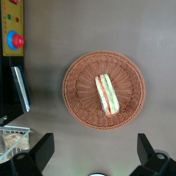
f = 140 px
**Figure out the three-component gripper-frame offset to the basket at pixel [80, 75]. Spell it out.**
Left by three inches, up by two inches, forward by fifteen inches.

